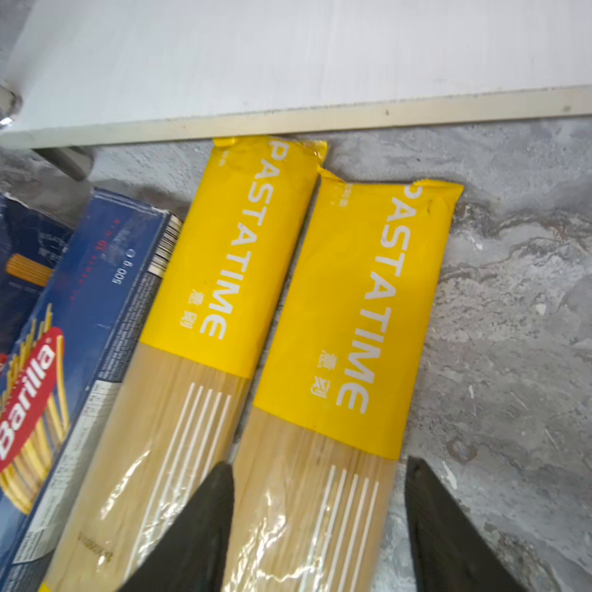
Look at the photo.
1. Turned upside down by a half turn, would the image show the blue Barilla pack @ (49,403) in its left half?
no
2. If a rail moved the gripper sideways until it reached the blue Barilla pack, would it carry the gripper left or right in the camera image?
left
